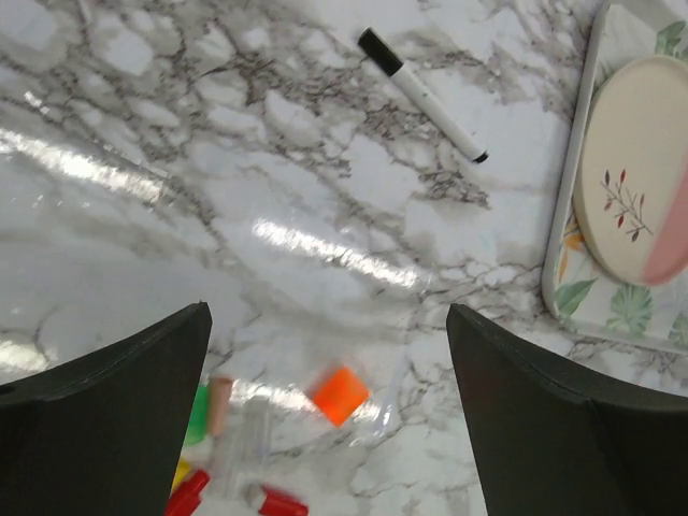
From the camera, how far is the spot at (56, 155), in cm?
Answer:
Approximately 20.0 cm.
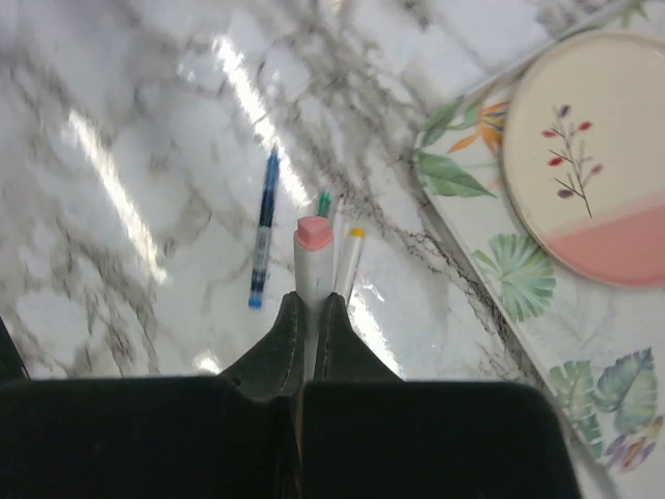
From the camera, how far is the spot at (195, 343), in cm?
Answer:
Approximately 29.4 cm.
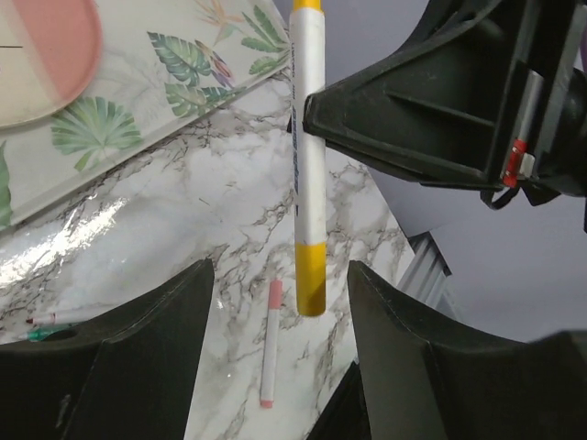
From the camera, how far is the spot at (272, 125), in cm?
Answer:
Approximately 45.1 cm.
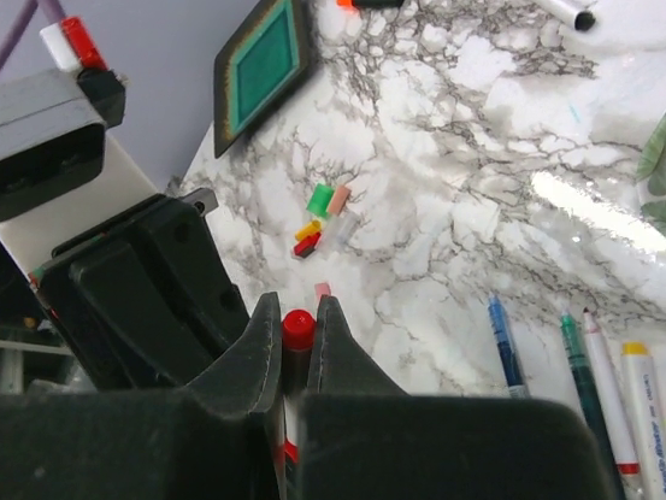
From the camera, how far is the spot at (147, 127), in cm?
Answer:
Approximately 76.6 cm.
